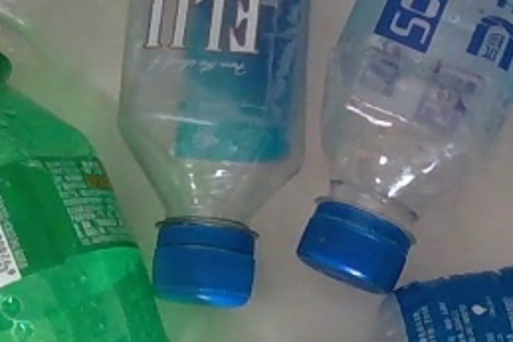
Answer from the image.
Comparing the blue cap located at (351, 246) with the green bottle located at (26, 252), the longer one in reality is the green bottle.
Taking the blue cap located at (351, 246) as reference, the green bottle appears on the left side in the photo.
